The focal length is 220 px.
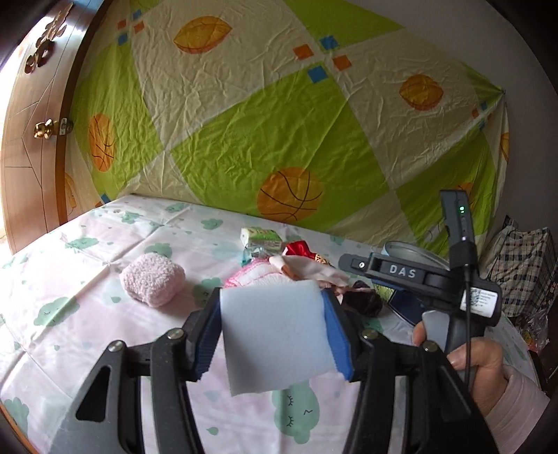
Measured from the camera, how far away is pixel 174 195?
1.673ft

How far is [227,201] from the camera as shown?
508mm

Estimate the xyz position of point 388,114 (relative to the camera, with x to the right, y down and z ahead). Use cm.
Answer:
(27.5, -29.5, 39.0)

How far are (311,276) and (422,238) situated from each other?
0.500m

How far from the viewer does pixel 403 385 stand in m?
0.165

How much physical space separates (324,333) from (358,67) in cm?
53.7

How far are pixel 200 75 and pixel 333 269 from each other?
49.0 centimetres

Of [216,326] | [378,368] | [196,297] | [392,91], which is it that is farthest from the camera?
[392,91]

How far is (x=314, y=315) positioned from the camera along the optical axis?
102 mm

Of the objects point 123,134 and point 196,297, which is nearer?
point 196,297

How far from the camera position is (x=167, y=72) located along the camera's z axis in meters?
0.351

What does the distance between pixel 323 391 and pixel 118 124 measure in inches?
27.07

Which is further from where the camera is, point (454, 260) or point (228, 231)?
point (228, 231)

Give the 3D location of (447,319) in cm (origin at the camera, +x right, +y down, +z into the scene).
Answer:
(14.9, 6.8, 12.6)

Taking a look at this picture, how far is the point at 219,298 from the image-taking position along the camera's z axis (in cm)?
10.3

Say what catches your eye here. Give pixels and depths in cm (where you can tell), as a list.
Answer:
- fluffy pink roll [152,279]: 20.3 cm
- bed [87,279]

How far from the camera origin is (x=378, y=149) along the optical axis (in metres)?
0.428

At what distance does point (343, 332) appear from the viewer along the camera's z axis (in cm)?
7.7
